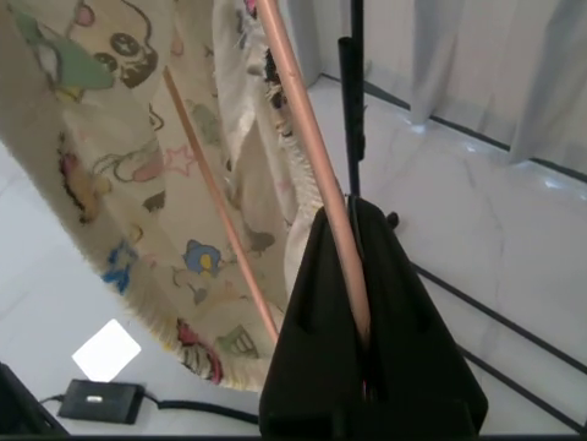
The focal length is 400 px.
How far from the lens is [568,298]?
1084mm

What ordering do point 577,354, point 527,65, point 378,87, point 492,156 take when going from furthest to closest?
point 378,87
point 492,156
point 527,65
point 577,354

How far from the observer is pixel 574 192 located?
1.267m

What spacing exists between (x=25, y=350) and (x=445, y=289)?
128.7 cm

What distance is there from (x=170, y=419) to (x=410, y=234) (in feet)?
2.903

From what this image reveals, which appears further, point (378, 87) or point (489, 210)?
point (378, 87)

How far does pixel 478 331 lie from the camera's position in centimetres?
107.3

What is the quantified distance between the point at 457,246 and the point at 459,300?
18.5cm

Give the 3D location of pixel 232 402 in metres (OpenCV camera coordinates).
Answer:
(-0.162, 0.487, 1.064)

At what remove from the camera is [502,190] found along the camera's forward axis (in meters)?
1.321

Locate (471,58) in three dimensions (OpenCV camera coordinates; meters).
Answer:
(0.596, -0.543, 1.296)

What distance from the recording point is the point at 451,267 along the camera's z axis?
3.918 ft

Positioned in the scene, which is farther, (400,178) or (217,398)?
(400,178)

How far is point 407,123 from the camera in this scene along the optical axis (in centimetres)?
156.4

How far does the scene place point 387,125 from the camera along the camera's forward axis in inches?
61.99

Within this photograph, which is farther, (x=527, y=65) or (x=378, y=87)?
(x=378, y=87)

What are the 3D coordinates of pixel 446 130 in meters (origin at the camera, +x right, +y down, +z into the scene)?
(0.594, -0.347, 1.507)

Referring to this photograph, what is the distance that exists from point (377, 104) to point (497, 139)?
49.6 centimetres

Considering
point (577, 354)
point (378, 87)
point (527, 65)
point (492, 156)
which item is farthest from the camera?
point (378, 87)

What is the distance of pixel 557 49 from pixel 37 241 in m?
1.819

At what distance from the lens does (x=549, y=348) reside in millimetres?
1011

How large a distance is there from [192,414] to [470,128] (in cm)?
133.1

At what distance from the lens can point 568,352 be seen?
1004mm
